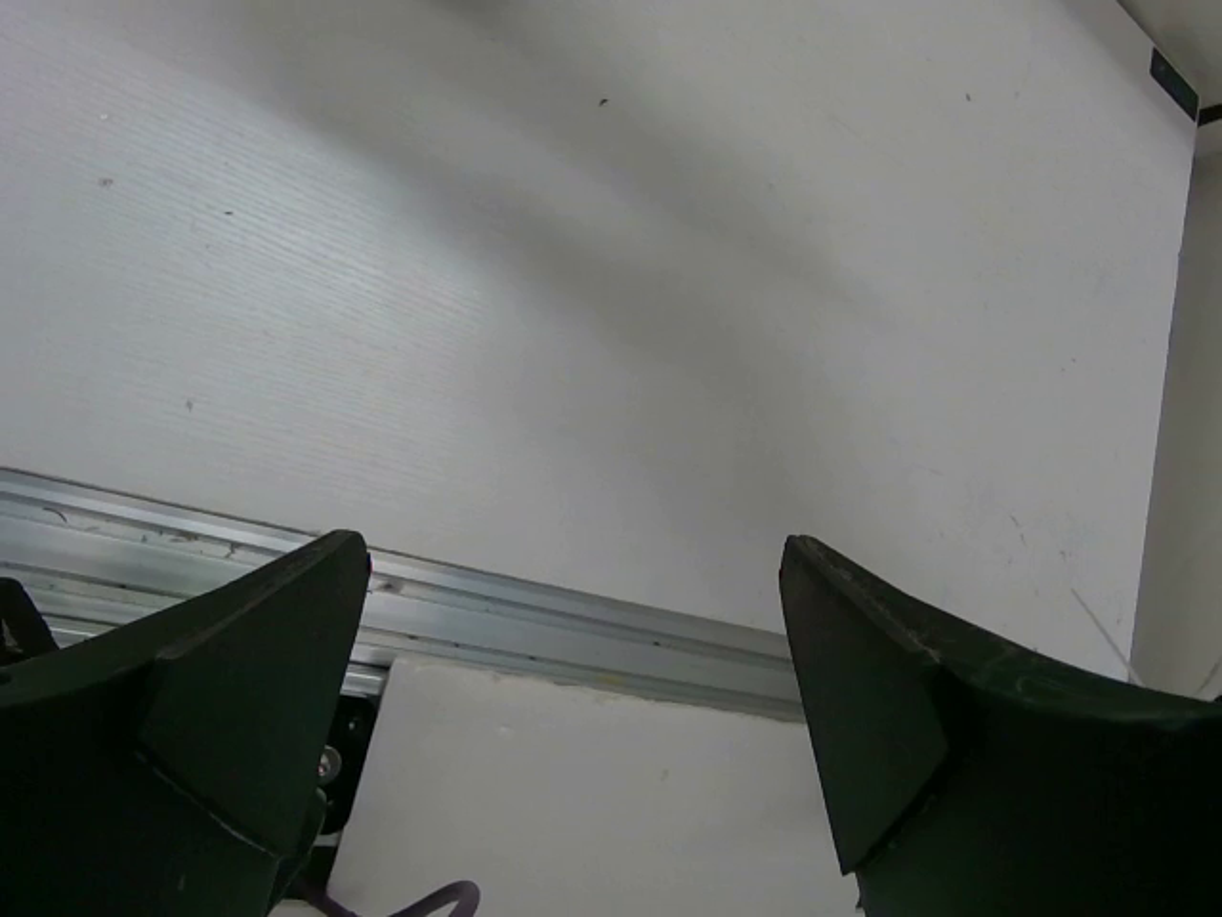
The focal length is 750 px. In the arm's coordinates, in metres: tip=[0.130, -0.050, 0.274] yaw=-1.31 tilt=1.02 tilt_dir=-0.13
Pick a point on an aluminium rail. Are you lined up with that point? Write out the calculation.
Aluminium rail: pixel (575, 633)
Where the gripper would land, going straight down: (310, 506)
Offset right in the image ≈ 0.153 m
Offset up in the image ≈ -0.078 m
Image right, in the arm's axes = (cos(yaw), sin(yaw)) = (cos(-1.31), sin(-1.31)) = (0.258, -0.966)
Image up, in the arm's axes = (-sin(yaw), cos(yaw)) = (0.966, 0.258)
Move = offset right × image right + offset up × image up = 0.153 × (0.258, -0.966) + (-0.078) × (0.966, 0.258) = (-0.036, -0.168) m
Goal = tip + move = (0.130, -0.050) + (-0.036, -0.168) = (0.094, -0.218) m
Distance to move = √((-0.036)² + (-0.168)²) = 0.172 m
Lined up (within 0.02 m)? 0.172 ≥ 0.02, so no
